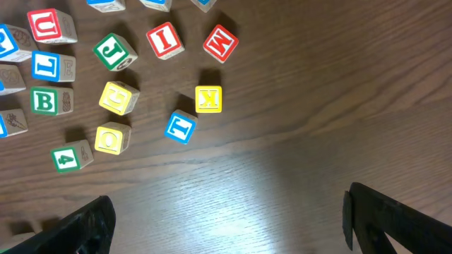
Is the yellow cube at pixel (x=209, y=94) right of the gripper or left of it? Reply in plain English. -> From the hand's current position, the yellow cube at pixel (x=209, y=94) is to the left.
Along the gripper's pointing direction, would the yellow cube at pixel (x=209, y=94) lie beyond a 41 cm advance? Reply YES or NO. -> NO.
